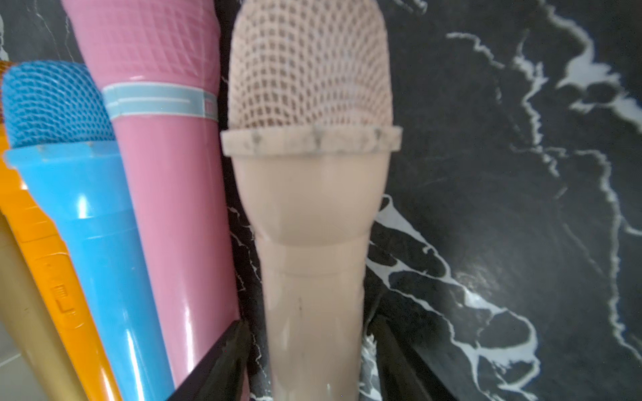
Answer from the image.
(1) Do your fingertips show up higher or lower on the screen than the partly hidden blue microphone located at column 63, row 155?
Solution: The fingertips are lower in the picture.
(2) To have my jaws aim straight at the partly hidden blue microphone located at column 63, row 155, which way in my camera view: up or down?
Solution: The answer is up.
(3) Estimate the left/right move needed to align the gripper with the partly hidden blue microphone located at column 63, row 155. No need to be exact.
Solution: About 9 cm left, I think.
